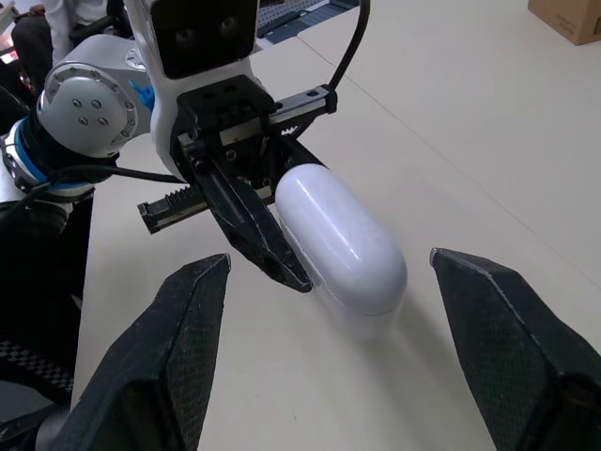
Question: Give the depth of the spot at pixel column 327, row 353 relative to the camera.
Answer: about 24.3 cm

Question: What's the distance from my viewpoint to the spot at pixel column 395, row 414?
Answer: about 20.7 cm

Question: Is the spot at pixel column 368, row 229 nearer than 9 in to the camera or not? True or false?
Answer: true

